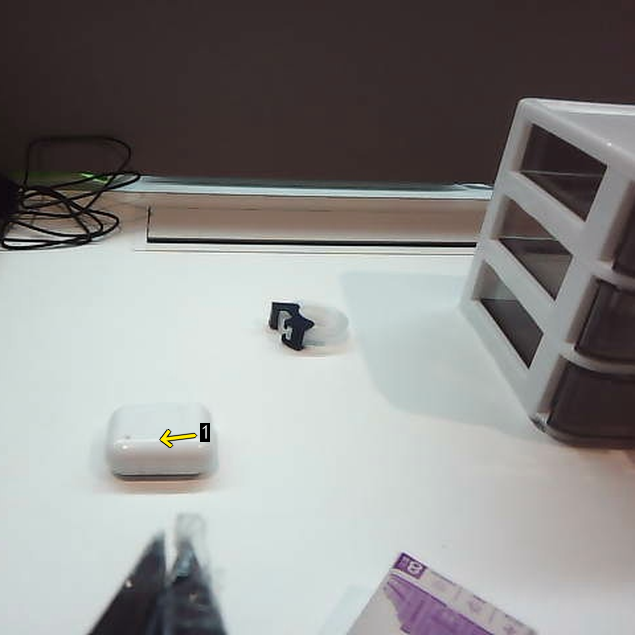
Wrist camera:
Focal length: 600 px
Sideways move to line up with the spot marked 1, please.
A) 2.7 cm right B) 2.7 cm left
B) 2.7 cm left
